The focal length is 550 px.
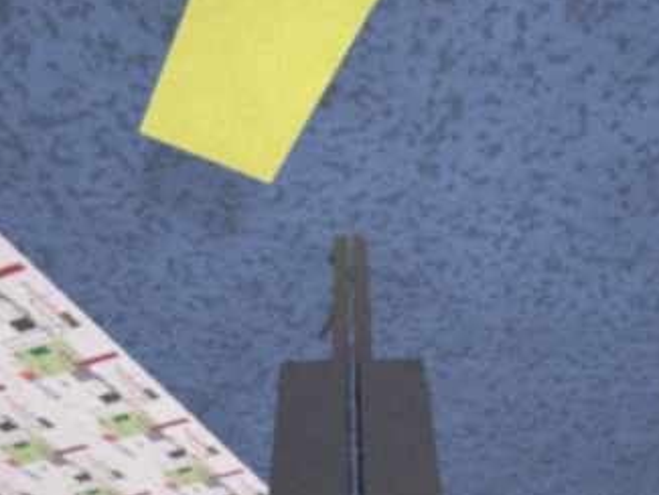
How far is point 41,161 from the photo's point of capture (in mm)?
287

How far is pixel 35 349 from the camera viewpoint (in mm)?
1412

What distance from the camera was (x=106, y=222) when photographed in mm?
316

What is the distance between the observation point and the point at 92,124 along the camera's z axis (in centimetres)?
27.2

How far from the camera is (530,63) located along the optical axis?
0.251 metres

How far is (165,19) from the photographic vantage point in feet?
0.770

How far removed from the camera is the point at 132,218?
314 mm

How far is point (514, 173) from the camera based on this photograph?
0.296m

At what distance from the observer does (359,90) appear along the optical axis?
26.0 cm

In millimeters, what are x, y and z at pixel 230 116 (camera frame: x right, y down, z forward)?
(-36, -49, 200)
